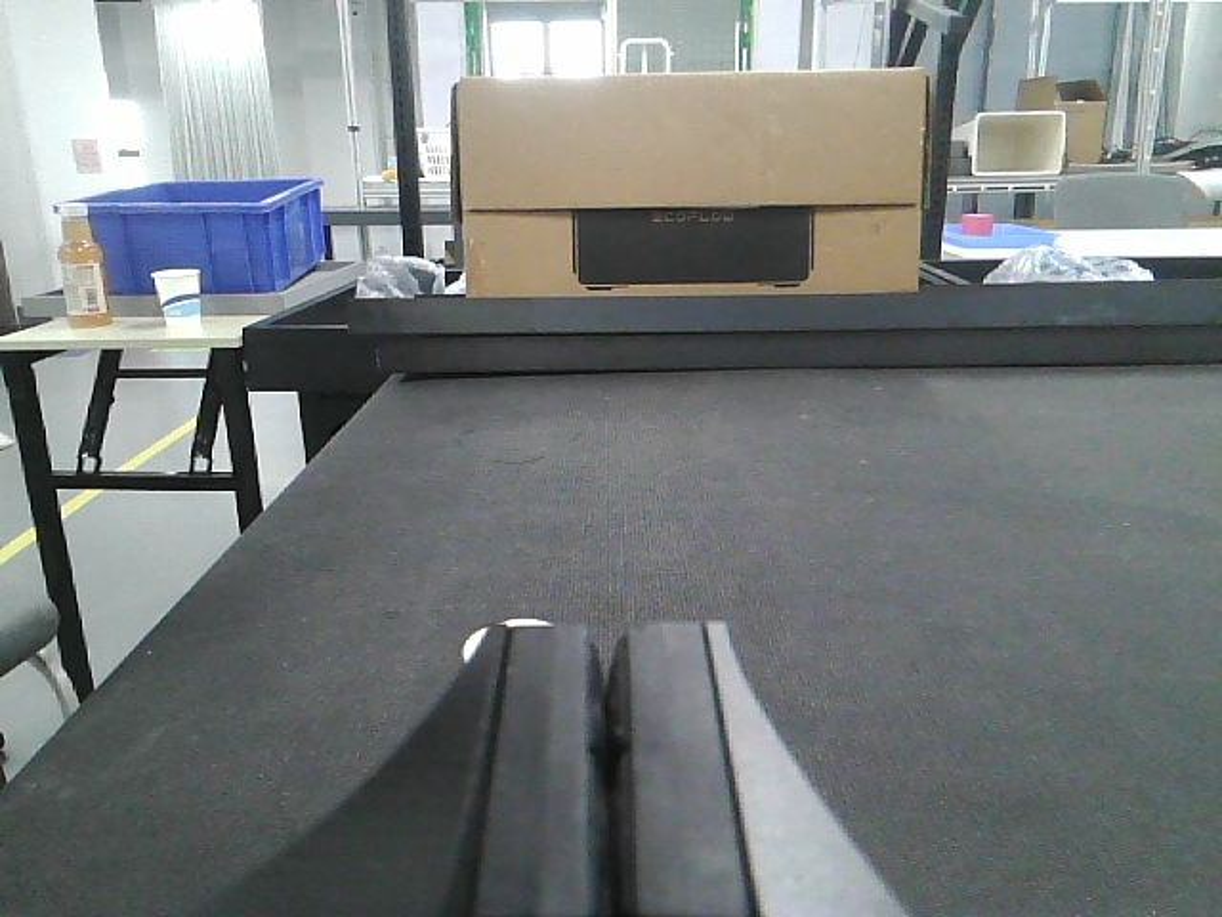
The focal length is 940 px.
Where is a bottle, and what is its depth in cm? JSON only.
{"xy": [83, 268], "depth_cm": 135.9}
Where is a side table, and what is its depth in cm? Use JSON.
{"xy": [115, 331], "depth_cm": 134.0}
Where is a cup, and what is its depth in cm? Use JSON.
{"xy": [178, 295], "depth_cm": 134.1}
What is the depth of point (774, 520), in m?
0.591
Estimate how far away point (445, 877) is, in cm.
6.9
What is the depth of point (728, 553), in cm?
54.7
